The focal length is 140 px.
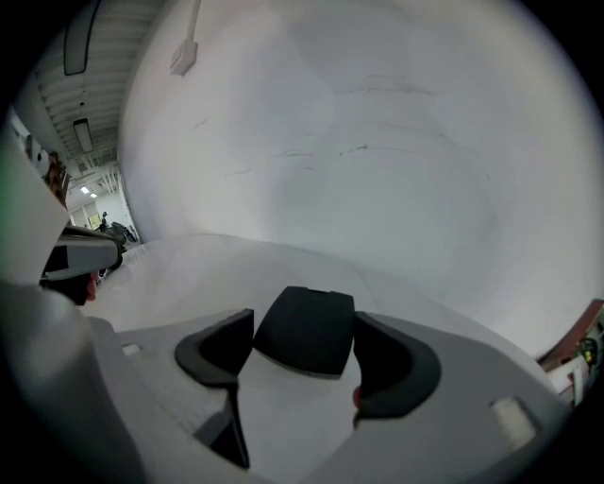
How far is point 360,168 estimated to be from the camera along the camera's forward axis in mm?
182

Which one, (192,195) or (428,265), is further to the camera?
(192,195)

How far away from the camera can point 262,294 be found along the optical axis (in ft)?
0.631

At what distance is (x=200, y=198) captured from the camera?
370mm

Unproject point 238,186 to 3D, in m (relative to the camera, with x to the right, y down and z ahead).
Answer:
(-0.145, -0.121, 0.288)

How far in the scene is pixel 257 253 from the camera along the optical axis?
28.7 centimetres

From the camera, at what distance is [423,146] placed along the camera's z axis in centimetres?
13.2

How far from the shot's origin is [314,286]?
19.9cm

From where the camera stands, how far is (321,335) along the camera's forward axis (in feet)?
0.315

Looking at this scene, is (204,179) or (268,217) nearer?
(268,217)

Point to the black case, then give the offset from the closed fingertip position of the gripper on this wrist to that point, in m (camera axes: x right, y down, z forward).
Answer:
(306, 331), offset (0.009, 0.016, -0.008)

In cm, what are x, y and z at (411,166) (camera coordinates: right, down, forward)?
(14.3, -9.9, 15.1)

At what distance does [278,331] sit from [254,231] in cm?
26.7

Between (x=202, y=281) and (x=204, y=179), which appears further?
(x=204, y=179)

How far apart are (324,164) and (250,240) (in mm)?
244

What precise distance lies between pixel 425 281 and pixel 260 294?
0.908ft

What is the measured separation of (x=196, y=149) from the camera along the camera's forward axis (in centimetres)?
29.3

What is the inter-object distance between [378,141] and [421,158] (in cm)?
6.1
